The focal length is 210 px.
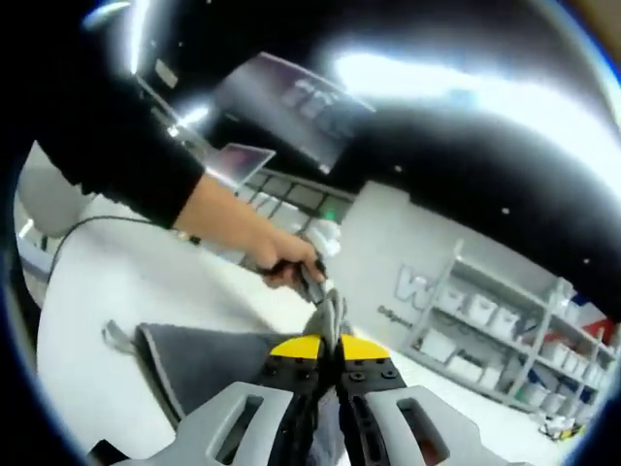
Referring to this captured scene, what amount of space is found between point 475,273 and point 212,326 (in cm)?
245.4

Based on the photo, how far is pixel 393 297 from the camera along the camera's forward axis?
2580mm

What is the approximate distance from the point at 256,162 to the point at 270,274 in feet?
1.28

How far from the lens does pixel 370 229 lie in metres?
2.95

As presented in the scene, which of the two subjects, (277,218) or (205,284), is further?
(277,218)

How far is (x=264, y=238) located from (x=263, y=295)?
0.36 metres

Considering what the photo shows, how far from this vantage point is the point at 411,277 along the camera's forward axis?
259.5 cm

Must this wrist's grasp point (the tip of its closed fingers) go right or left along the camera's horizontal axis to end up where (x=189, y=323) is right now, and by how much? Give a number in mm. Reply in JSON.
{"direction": "left", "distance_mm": 184}

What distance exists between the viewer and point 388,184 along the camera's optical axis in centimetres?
314.3

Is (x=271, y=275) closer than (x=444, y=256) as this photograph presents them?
Yes

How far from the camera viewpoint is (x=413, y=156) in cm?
251.4

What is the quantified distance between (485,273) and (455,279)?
63.7cm

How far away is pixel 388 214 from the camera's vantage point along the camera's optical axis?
295.5cm

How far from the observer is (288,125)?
61.2 centimetres

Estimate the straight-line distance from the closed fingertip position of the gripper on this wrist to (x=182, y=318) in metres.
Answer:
0.21

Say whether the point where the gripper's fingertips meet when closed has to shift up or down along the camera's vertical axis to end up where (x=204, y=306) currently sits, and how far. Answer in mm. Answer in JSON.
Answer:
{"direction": "down", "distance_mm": 48}

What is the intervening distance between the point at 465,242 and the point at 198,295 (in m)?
3.13

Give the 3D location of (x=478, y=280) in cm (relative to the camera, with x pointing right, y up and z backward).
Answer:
(184.5, -45.1, -191.3)

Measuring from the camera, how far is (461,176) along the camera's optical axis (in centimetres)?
220.1

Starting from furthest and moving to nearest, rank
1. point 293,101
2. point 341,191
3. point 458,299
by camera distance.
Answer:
point 341,191 > point 458,299 > point 293,101

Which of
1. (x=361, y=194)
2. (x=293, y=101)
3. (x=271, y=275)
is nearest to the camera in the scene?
(x=271, y=275)

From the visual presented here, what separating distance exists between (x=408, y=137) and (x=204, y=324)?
2822 mm

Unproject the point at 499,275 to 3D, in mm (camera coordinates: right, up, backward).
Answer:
(2448, -462, -2068)

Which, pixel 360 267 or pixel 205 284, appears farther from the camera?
pixel 360 267

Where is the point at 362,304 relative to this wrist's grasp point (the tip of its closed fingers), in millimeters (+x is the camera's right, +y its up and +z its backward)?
(512, -791, -2555)

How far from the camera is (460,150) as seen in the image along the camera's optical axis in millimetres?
1886

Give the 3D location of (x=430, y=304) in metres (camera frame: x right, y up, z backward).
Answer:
(1.061, -0.621, -1.794)
